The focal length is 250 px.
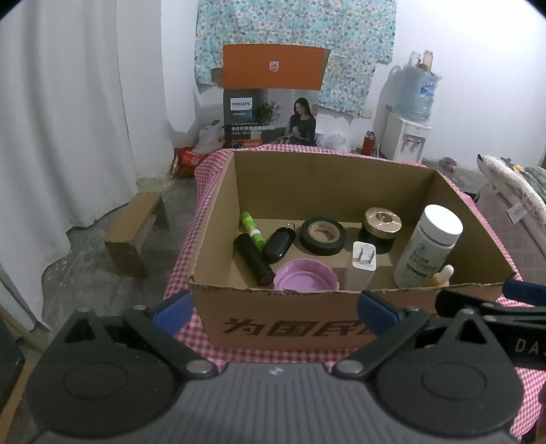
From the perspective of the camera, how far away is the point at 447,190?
308mm

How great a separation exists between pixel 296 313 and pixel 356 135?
194.4cm

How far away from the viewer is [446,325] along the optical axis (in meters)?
0.075

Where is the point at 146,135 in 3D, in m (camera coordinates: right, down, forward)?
(-0.762, -0.549, 1.270)

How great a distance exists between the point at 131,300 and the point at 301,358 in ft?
2.610

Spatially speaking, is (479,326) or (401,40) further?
(401,40)

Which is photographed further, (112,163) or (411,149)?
(411,149)

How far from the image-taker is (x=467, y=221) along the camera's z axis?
0.264 meters

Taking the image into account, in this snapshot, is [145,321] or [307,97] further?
[307,97]

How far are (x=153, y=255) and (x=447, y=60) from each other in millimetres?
2358

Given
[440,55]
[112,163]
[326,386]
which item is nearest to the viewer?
[326,386]

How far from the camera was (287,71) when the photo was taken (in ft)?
3.224

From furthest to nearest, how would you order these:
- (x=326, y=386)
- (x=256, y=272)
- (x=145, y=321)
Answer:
(x=256, y=272) → (x=145, y=321) → (x=326, y=386)

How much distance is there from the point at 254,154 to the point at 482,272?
33.4 cm

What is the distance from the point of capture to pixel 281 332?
0.211 meters

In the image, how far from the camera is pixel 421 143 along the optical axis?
1.604 metres

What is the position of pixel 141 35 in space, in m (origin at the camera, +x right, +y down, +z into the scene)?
(-0.719, -1.029, 0.899)

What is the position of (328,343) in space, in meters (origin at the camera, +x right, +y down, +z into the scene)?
(0.052, 0.114, 0.234)

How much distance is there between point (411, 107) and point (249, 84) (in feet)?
3.929

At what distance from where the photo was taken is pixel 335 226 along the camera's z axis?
1.220ft

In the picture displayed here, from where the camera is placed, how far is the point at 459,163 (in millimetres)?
1850

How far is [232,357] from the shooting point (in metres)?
0.233

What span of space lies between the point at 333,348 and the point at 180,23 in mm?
1756
